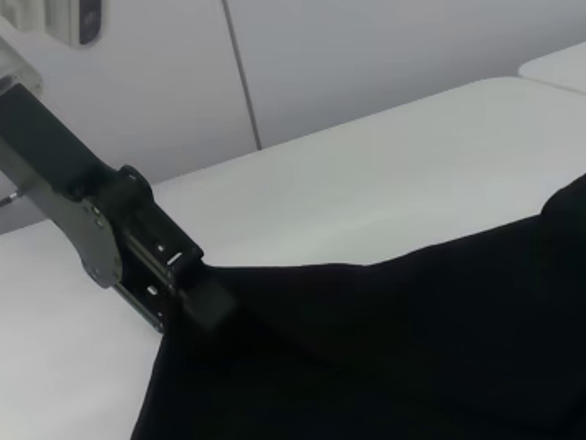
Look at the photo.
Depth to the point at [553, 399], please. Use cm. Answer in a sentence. The point at [553, 399] sits about 38.8 cm away.
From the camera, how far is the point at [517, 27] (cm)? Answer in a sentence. The depth is 86.4 cm.
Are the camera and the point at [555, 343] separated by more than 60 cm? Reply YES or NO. NO
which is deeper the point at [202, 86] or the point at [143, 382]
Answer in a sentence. That's the point at [202, 86].
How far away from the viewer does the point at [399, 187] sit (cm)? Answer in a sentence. It's 63.3 cm away.
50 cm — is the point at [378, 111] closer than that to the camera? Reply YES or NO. NO
